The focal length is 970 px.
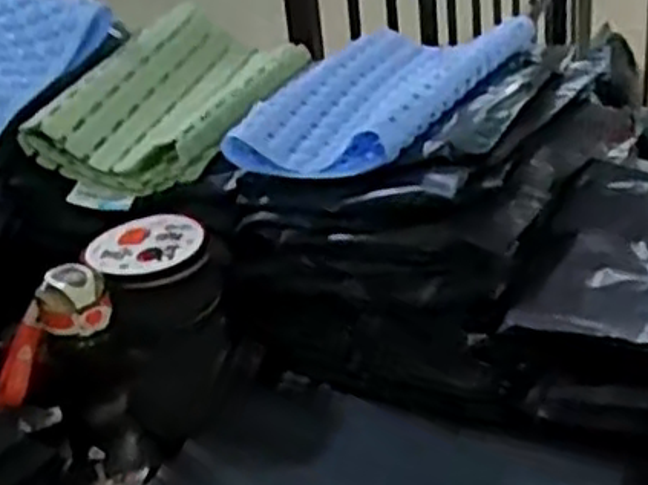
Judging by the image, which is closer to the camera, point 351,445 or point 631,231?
point 351,445

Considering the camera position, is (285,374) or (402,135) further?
(285,374)

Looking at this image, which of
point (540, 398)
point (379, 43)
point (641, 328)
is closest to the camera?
point (641, 328)

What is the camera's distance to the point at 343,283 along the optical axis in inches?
39.99

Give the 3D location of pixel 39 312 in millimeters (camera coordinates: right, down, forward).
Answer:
(-281, 70, 943)

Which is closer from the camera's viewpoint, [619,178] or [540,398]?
[540,398]

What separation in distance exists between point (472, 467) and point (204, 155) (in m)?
0.458

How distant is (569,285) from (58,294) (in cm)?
47.8

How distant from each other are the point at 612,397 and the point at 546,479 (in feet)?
0.321

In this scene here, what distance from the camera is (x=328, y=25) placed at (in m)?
1.507

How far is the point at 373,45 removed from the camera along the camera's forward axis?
4.216 ft

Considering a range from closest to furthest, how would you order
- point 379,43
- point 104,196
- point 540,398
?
point 540,398
point 104,196
point 379,43

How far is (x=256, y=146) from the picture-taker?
1.055m

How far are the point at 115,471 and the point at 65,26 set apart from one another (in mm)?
692

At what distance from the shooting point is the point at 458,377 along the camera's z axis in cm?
102.2

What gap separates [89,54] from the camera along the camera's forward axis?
131.6cm

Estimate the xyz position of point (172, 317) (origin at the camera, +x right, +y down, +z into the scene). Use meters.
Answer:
(-0.161, 0.080, 1.026)

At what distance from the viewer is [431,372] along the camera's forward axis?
1.036 meters

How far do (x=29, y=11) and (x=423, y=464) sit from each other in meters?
0.889

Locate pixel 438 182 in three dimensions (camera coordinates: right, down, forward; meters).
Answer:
(0.107, -0.056, 0.921)

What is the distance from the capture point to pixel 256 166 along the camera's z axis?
1.045 metres

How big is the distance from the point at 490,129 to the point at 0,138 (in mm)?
625

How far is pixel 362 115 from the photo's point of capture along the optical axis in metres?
1.115
